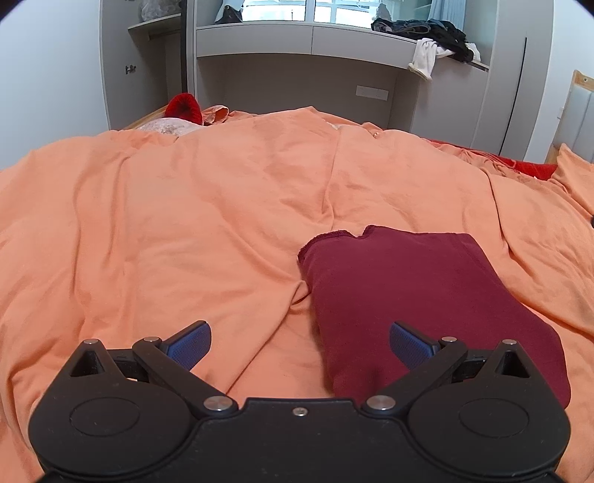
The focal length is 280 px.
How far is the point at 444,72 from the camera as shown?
1.230 meters

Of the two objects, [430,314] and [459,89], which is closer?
[430,314]

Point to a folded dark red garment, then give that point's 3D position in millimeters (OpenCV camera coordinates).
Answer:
[408, 289], at (97, 29, 236)

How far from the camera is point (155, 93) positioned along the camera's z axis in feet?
5.558

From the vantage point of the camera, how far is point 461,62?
1.160 meters

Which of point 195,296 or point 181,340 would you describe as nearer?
point 181,340

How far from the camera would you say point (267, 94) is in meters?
1.864

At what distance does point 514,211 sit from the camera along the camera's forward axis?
0.425 metres

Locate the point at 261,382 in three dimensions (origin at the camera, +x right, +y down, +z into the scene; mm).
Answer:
(-26, 87, 180)

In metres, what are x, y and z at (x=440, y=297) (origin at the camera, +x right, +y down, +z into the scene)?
(0.127, 0.036, 0.226)

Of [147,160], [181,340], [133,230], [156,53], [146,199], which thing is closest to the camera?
[181,340]

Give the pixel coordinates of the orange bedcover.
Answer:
(207, 207)

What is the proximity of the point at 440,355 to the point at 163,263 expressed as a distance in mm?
270

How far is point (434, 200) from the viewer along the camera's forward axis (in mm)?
424

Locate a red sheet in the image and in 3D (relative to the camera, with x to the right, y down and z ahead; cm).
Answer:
(526,166), at (117.7, -46.9, 102.1)

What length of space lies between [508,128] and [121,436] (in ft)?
7.344

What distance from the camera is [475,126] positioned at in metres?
1.431

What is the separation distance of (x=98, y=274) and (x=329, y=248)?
0.878 ft

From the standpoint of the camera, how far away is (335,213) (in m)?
0.397

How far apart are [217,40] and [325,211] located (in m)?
1.529
